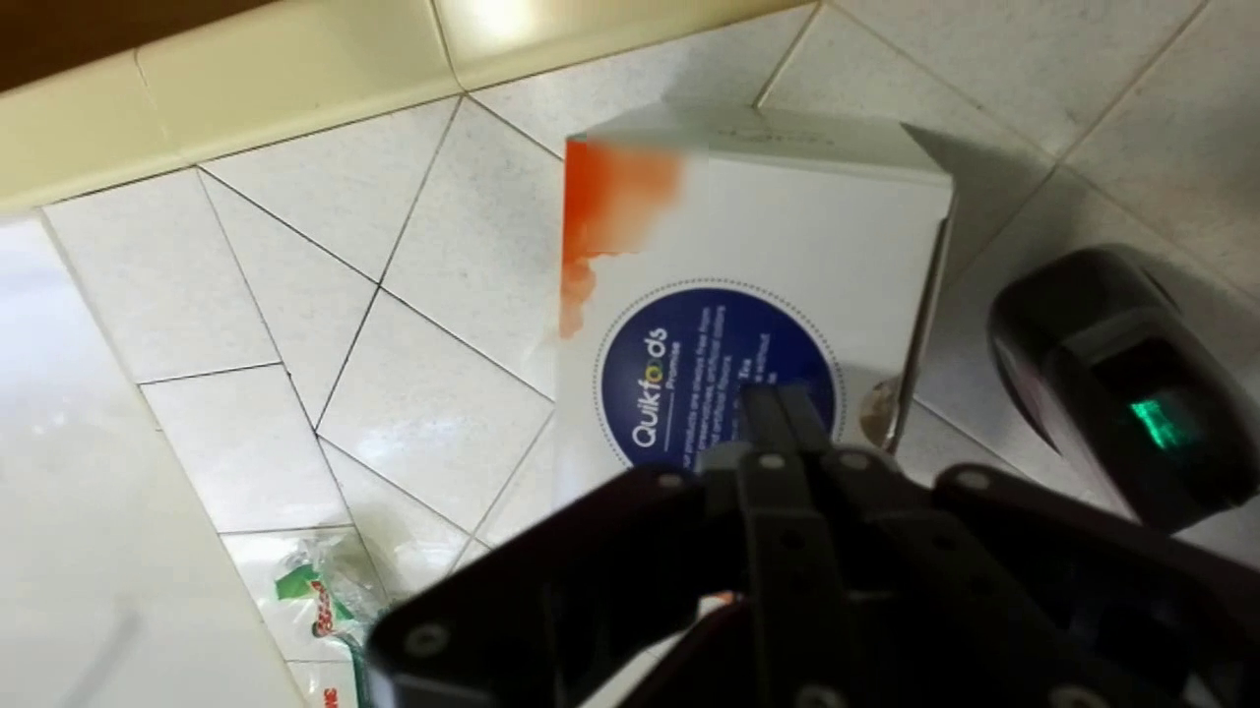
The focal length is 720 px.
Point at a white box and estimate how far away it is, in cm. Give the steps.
Location: (754, 217)
Edges: (562, 302), (929, 315)
Apparent size = √((929 - 562)² + (315 - 302)²) = 367 px
Actual size ≈ 9.5 cm
Depth = focal length · actual size / apparent size = 720 · 9.5 / 367 = 18.6 cm
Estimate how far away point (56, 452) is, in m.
0.738
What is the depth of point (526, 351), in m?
0.362
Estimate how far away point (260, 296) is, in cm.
38.5
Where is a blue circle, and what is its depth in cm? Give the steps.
Location: (711, 340)
Edges: (601, 402), (816, 343)
Apparent size = √((816 - 601)² + (402 - 343)²) = 223 px
Actual size ≈ 6.3 cm
Depth = focal length · actual size / apparent size = 720 · 6.3 / 223 = 20.3 cm
